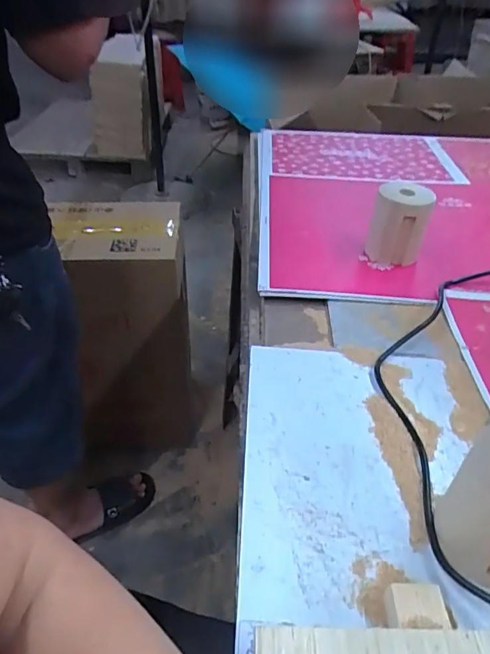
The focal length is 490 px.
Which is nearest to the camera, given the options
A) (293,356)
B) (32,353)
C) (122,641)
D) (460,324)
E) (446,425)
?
(122,641)

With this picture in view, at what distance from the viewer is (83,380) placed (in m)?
1.082

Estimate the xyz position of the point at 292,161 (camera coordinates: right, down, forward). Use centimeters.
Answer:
(10.7, -37.5, 111.3)

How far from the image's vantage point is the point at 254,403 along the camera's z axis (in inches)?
20.44

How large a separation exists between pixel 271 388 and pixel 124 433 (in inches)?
30.74

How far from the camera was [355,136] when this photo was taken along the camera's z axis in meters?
1.341

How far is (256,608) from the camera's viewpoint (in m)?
0.359

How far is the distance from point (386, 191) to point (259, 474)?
476mm

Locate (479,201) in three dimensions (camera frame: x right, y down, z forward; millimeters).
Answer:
(463, -249, 973)

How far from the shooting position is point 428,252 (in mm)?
763

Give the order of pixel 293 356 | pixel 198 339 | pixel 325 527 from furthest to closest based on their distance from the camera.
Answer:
1. pixel 198 339
2. pixel 293 356
3. pixel 325 527

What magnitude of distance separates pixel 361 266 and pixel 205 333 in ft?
3.511

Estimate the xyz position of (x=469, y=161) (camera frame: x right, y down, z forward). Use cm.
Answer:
(52.3, -38.6, 114.6)

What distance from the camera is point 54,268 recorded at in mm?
659

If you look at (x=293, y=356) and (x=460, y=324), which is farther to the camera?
(x=460, y=324)

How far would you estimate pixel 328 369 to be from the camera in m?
0.561

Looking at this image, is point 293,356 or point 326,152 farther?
point 326,152

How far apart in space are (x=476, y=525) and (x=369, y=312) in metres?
0.339

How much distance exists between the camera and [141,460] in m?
1.246

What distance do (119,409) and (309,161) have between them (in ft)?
2.366

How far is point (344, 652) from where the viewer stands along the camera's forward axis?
316 mm

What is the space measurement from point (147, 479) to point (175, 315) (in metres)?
0.439

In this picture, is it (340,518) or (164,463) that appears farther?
(164,463)
